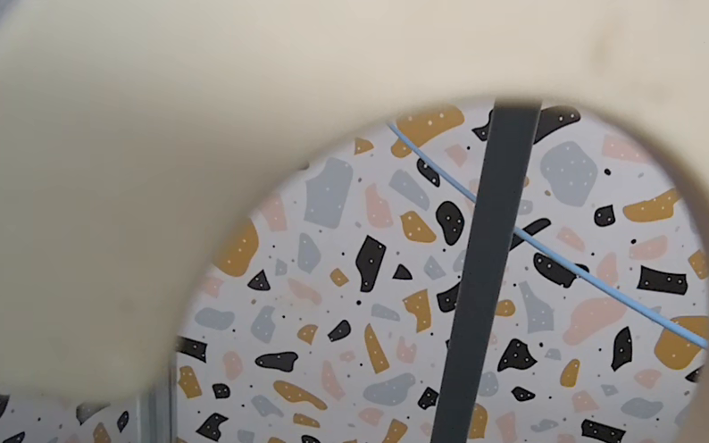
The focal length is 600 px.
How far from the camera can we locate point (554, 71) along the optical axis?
4.2 centimetres

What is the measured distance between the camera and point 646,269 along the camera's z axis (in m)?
0.571

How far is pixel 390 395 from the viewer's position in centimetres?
65.1

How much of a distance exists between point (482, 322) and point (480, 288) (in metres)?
0.015

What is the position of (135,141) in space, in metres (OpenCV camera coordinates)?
(-0.014, -0.005, 0.046)

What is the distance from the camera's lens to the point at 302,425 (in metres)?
0.677

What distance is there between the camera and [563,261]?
57.2cm

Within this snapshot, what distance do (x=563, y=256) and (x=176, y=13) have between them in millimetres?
577

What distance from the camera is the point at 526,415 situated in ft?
2.079

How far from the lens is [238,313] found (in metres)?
0.651

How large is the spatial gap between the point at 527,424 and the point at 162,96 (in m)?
0.666

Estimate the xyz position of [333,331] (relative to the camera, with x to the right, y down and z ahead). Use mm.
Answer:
(-19, 113, 642)

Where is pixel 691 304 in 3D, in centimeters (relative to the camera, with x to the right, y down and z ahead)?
(35.0, 7.9, 57.2)

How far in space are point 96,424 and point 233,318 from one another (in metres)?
0.190

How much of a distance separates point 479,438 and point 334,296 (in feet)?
0.741

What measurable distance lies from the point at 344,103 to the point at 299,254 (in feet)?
1.917

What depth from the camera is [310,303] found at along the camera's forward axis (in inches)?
25.09

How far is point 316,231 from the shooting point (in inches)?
24.20
